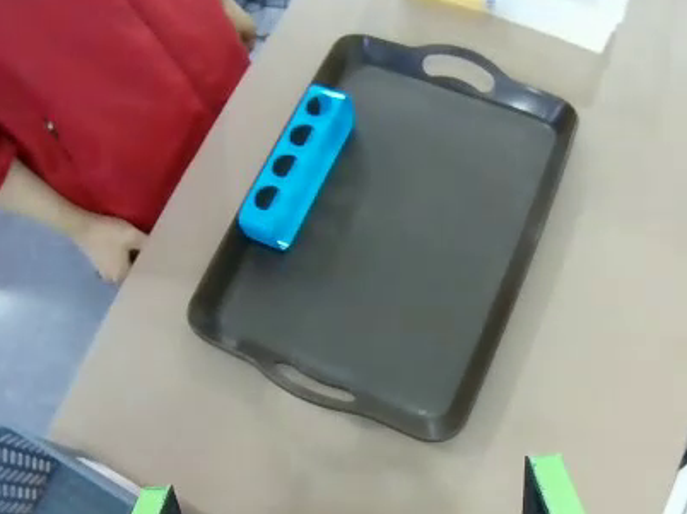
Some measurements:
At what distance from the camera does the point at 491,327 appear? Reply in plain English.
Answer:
22.5 inches or so.
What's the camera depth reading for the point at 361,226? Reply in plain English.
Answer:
Roughly 24.8 inches from the viewpoint.
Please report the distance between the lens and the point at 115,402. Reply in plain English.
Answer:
The camera is 23.4 inches from the point at 115,402.
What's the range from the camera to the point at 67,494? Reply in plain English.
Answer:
It's roughly 21.9 inches from the lens.
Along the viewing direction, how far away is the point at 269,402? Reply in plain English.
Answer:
I'd estimate 22.8 inches.
